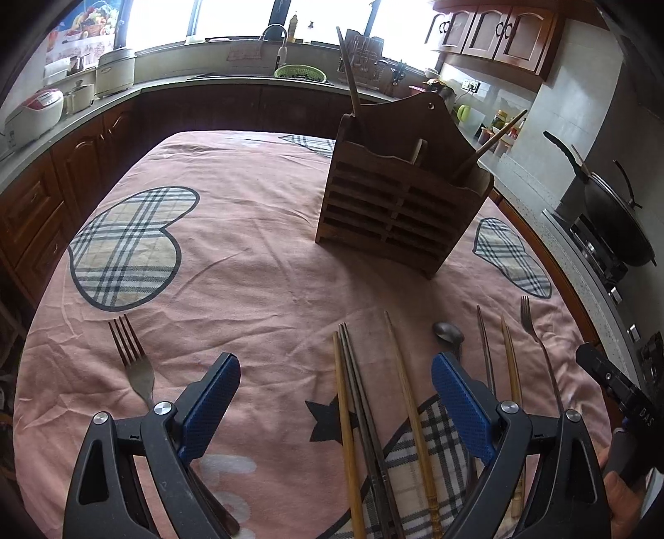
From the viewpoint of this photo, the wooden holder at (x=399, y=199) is 246 millimetres away.
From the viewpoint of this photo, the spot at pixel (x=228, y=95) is 1038 millimetres away.
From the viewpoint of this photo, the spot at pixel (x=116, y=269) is 214 millimetres away.
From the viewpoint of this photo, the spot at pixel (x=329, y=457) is 153 millimetres away.
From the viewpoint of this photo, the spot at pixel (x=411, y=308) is 267 millimetres away.
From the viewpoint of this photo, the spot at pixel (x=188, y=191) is 323 millimetres away.
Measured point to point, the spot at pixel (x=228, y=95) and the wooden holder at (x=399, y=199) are 1311 millimetres apart.
